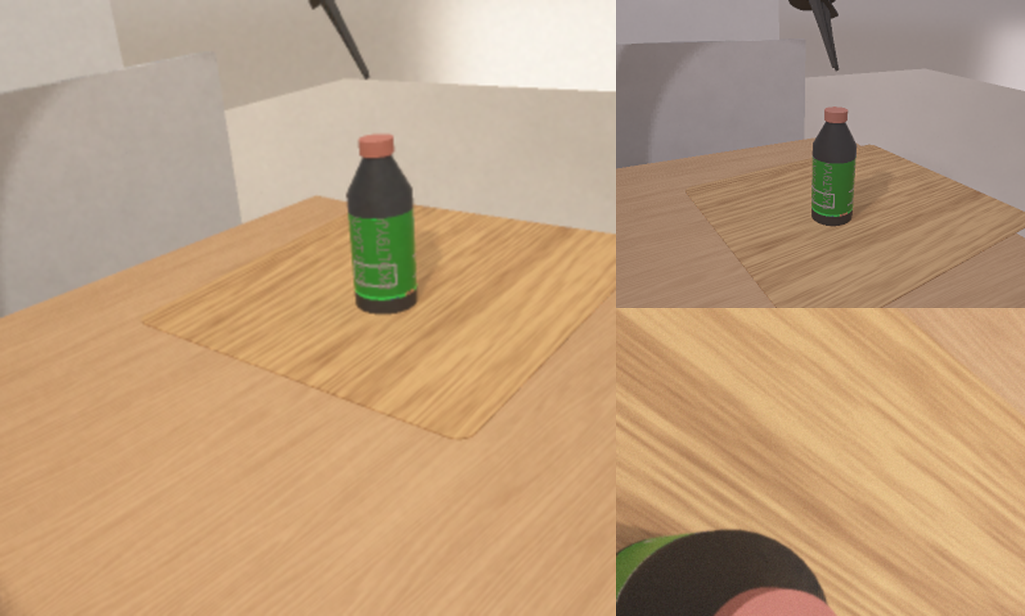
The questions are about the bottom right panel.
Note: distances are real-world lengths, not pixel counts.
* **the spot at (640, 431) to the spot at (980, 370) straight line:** 16 cm.
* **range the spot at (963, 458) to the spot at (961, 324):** 6 cm.
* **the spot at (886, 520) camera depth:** 34 cm.
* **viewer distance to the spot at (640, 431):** 31 cm.
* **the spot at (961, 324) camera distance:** 37 cm.
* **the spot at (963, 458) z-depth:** 36 cm.
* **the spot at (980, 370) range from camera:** 37 cm.
